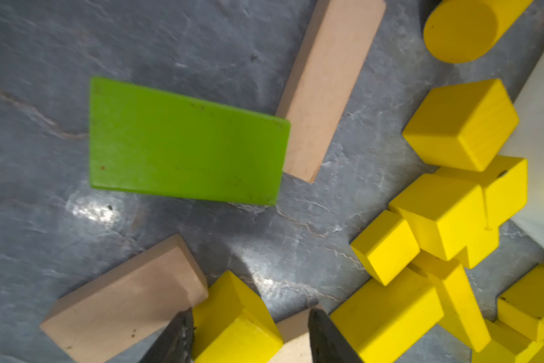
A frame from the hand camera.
Query: From the wrist camera view, how far is the yellow cube at 234,332 from the fingertips?
Result: 0.7 centimetres
